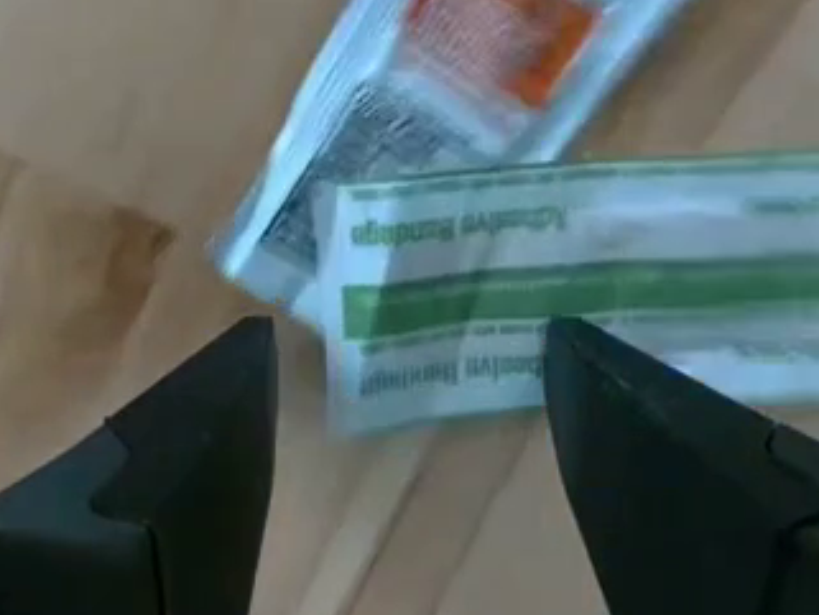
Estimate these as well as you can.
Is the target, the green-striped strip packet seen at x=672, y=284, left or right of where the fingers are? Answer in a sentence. For the green-striped strip packet seen at x=672, y=284, it's right.
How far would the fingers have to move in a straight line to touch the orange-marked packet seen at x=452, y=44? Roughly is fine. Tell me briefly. 43 mm in a straight line.
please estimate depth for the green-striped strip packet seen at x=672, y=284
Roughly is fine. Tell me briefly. 119 mm, roughly.
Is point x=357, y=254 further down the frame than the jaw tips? No.
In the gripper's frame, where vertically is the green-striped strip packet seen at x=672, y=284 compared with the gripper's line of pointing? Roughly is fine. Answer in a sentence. Nudge it 6 mm up.
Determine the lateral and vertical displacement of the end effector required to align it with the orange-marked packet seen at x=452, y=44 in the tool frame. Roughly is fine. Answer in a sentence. The in-plane displacement from the gripper axis to the orange-marked packet seen at x=452, y=44 amounts to 5 mm right and 39 mm up.
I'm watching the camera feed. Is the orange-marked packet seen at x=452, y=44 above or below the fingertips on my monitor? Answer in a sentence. In the photo, the orange-marked packet seen at x=452, y=44 is above the fingertips.
